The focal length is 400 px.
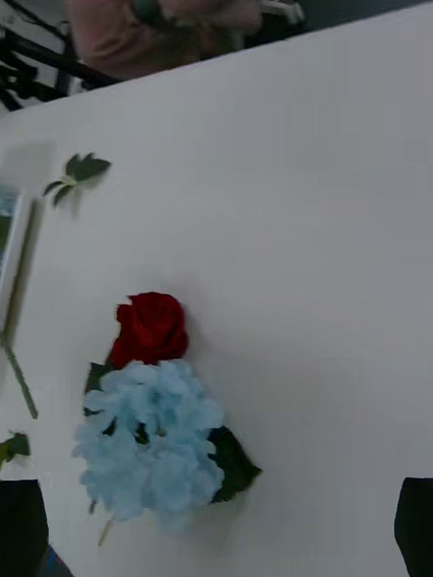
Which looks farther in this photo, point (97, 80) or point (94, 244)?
point (97, 80)

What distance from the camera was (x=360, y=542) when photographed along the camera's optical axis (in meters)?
0.320

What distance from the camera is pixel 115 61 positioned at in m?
1.122

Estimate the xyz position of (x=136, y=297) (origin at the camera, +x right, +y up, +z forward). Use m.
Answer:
(-0.093, -0.010, 0.466)

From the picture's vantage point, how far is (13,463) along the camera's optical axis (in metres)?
0.696

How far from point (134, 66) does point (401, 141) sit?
102.3cm

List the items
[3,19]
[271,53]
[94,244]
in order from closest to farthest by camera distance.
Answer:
[271,53] → [94,244] → [3,19]

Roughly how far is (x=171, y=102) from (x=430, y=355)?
0.467 m

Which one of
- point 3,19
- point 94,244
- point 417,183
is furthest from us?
point 3,19

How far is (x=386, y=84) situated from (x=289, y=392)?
0.984ft

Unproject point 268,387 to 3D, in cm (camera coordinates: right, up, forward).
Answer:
(5.2, -9.8, 39.6)

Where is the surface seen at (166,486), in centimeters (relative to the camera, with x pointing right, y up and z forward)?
(-4.6, -18.0, 35.9)

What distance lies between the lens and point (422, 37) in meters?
0.354

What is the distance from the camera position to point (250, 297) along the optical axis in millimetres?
426

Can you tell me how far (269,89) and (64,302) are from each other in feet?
1.481

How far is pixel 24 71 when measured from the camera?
1.040 metres

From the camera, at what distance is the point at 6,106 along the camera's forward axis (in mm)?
1115

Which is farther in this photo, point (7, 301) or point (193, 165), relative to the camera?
point (7, 301)

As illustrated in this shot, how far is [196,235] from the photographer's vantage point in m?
0.492

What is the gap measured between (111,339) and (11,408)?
318mm

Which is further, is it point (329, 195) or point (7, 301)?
point (7, 301)

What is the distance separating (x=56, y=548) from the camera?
1.894 ft

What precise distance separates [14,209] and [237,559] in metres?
0.726
